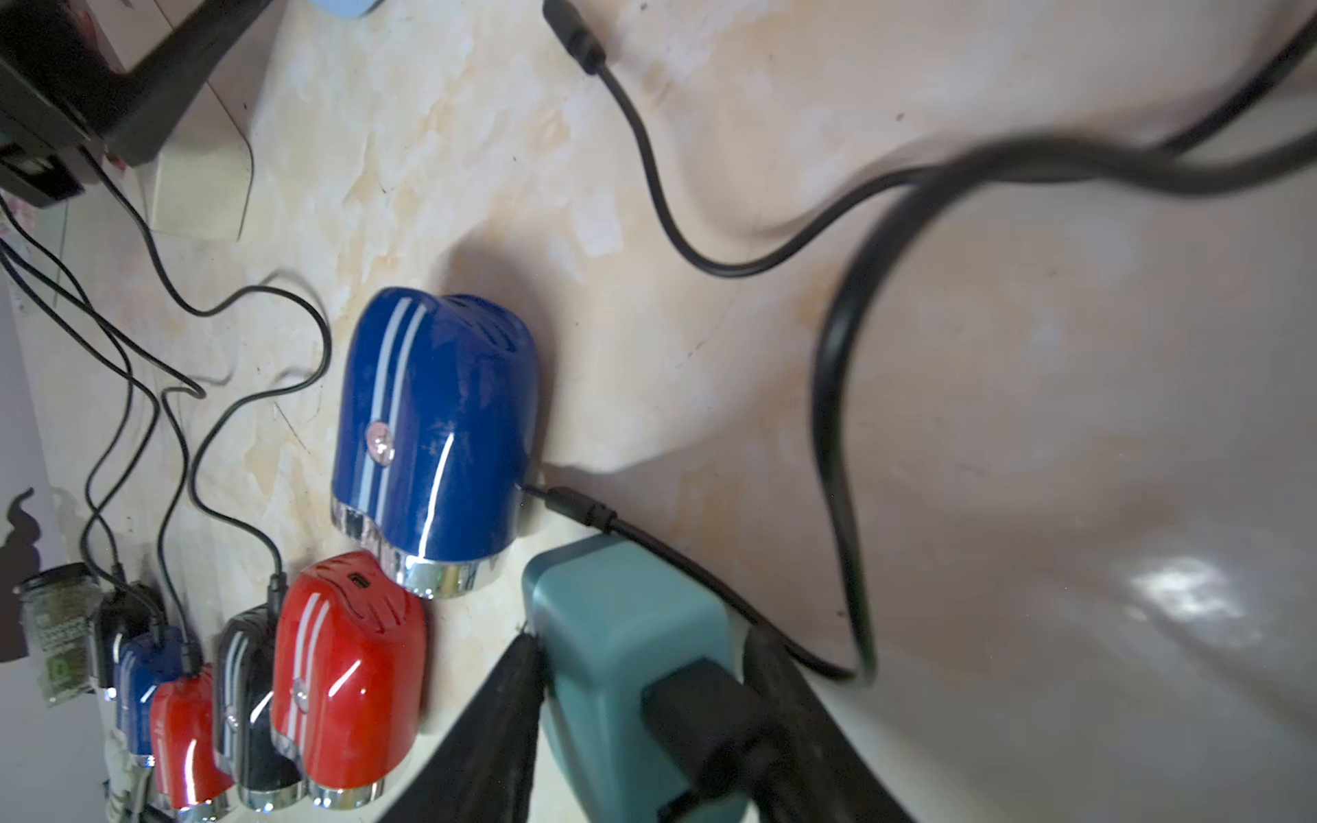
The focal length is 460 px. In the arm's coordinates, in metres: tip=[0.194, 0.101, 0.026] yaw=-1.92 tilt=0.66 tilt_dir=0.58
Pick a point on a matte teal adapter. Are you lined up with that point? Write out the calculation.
Matte teal adapter: at (621, 625)
Going straight down, the gripper lands at: (644, 659)
Offset right in the picture ≈ 0.004 m
Offset up in the picture ≈ 0.015 m
Picture right, in the arm's axes = (cos(yaw), sin(yaw)) = (cos(-1.92), sin(-1.92)) = (-0.342, -0.940)
Picture up, in the arm's axes = (-sin(yaw), cos(yaw)) = (0.940, -0.342)
Move = offset right * picture right + offset up * picture up = 0.004 * (-0.342, -0.940) + 0.015 * (0.940, -0.342) = (0.013, -0.009) m
New position = tip + move = (0.194, 0.101) + (0.013, -0.009) = (0.207, 0.092) m
Distance to move = sqrt(0.013^2 + (-0.009)^2) = 0.016 m
Lined up (within 0.02 m)? 0.016 < 0.02, so yes
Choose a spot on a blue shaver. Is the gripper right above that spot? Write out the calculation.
Blue shaver: at (435, 428)
Going straight down, the gripper lands at: (644, 659)
Offset right in the picture ≈ -0.049 m
Offset up in the picture ≈ 0.043 m
Picture right, in the arm's axes = (cos(yaw), sin(yaw)) = (cos(-1.92), sin(-1.92)) = (-0.342, -0.940)
Picture up, in the arm's axes = (-sin(yaw), cos(yaw)) = (0.940, -0.342)
Move = offset right * picture right + offset up * picture up = -0.049 * (-0.342, -0.940) + 0.043 * (0.940, -0.342) = (0.057, 0.031) m
New position = tip + move = (0.194, 0.101) + (0.057, 0.031) = (0.251, 0.132) m
Distance to move = sqrt(0.057^2 + 0.031^2) = 0.065 m
Lined up (within 0.02 m)? 0.065 >= 0.02, so no
